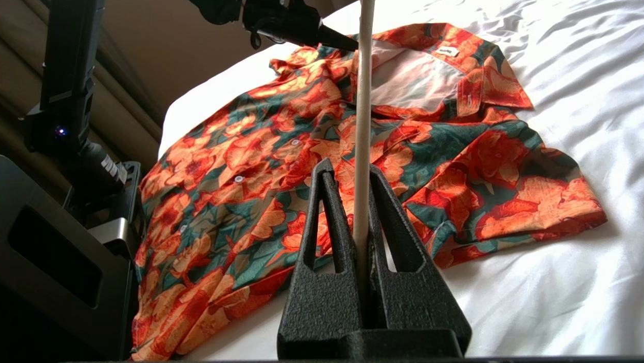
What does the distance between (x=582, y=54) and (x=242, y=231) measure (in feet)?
1.66

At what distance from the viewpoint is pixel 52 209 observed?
0.42 metres

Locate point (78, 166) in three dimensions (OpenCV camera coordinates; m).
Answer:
(-0.480, -0.030, 0.648)

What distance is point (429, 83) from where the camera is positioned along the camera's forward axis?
518mm

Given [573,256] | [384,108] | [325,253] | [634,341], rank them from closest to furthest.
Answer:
1. [634,341]
2. [573,256]
3. [325,253]
4. [384,108]

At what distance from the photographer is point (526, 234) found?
298 millimetres

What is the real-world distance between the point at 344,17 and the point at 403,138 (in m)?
0.59

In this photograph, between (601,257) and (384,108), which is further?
(384,108)

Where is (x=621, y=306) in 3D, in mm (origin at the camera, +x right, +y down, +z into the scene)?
(213, 89, 232)

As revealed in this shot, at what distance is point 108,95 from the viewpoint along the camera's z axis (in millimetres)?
1404

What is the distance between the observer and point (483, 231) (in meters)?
0.32

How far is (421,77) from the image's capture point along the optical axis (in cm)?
53.7

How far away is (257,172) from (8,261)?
0.30m

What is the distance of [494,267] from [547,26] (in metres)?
0.42

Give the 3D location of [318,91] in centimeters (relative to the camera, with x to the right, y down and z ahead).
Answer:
(-0.6, -16.5, 60.8)

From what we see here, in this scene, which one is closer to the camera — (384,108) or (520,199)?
(520,199)

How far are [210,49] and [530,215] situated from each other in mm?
1512

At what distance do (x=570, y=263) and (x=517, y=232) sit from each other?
0.05m

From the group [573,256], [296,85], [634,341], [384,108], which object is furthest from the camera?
[296,85]

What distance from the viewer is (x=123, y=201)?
664 mm

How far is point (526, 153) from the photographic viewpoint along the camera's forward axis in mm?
335

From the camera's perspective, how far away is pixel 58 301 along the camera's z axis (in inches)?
14.74

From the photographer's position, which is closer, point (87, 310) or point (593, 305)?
point (593, 305)
